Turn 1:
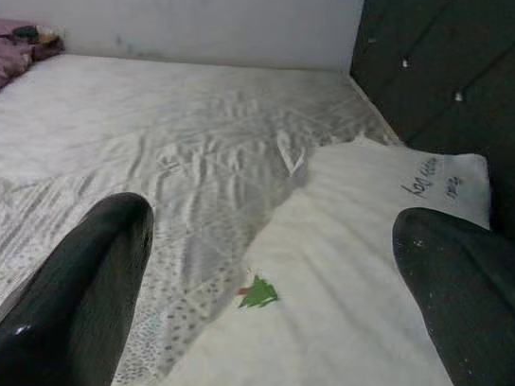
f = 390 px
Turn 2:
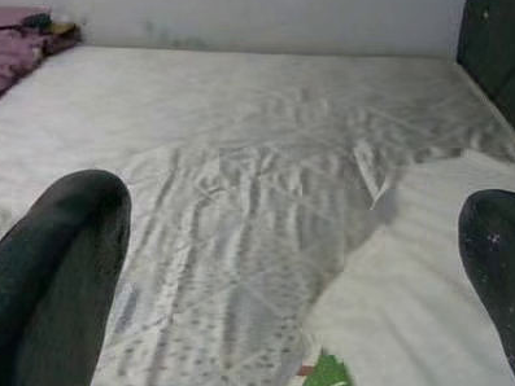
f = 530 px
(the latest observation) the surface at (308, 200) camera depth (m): 0.85
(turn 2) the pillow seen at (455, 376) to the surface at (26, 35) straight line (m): 1.37
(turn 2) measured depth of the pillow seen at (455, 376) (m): 0.36
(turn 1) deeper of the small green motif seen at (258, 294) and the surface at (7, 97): surface at (7, 97)
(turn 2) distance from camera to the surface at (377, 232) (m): 0.54
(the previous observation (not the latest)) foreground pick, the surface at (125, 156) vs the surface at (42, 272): surface at (42, 272)
